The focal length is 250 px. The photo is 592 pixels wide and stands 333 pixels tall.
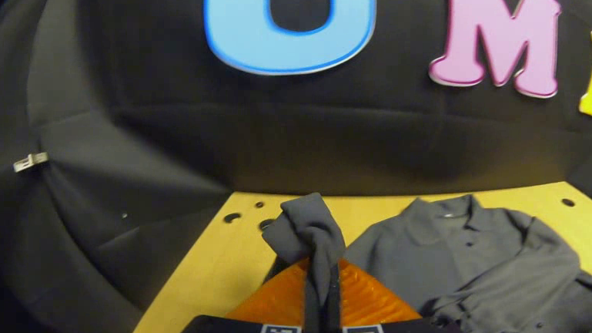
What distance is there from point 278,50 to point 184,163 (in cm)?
37.6

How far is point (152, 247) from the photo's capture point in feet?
1.849

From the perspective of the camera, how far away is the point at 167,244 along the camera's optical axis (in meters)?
0.587

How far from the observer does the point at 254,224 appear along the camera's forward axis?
0.532m

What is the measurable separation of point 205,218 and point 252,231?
0.625 ft

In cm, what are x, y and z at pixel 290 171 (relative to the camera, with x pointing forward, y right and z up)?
(55.6, -1.2, -1.3)

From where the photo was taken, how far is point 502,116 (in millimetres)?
378

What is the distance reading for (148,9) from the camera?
33.1 cm

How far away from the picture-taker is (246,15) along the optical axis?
33.7 centimetres

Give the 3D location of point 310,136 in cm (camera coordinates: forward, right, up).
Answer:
(47.7, 2.8, 6.7)

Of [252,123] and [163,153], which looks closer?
[252,123]

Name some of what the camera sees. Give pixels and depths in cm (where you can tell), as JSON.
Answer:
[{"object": "grey garment", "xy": [486, 269]}, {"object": "pale wooden bench", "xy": [202, 284], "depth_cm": 36.4}]

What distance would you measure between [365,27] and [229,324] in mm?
434

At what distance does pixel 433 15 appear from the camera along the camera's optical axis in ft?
0.968

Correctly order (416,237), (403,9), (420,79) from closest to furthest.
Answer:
(403,9), (420,79), (416,237)

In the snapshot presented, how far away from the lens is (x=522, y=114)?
1.191 feet

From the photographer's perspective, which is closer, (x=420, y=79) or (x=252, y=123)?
(x=420, y=79)

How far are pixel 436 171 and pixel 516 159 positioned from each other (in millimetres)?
248
